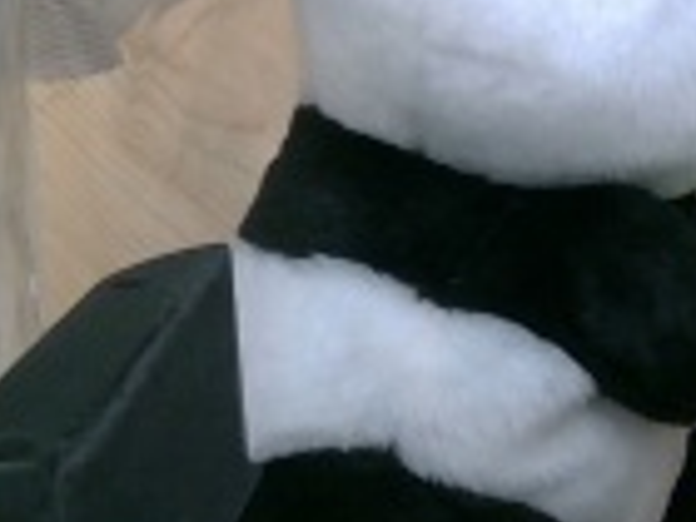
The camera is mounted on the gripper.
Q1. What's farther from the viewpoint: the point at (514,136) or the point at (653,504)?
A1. point at (653,504)

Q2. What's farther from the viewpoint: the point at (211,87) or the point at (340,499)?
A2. point at (211,87)

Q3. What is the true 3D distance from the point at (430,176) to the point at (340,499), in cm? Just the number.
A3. 5.7

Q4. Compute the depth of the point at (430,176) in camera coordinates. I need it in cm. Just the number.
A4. 18.9

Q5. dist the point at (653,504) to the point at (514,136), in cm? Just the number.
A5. 8.3

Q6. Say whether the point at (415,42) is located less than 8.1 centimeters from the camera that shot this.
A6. No

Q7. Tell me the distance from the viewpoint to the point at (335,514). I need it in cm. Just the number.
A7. 18.2

